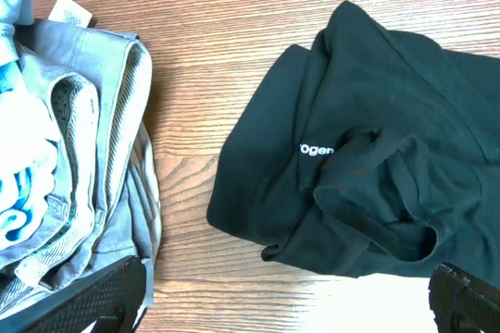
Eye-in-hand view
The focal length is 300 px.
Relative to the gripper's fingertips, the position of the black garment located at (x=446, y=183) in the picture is higher.
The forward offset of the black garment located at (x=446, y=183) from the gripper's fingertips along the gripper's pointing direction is 15.7 cm.
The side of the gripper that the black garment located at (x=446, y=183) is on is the right.
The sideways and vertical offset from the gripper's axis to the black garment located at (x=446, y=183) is 13.7 cm to the right and 5.5 cm down.
